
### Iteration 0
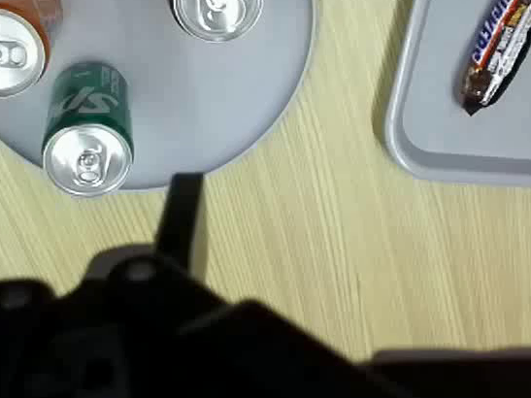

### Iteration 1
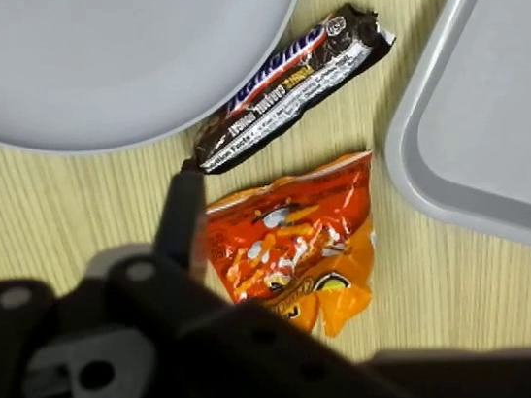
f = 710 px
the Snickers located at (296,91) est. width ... 34 mm.
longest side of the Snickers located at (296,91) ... 125 mm.
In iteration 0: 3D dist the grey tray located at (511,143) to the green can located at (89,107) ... 373 mm.
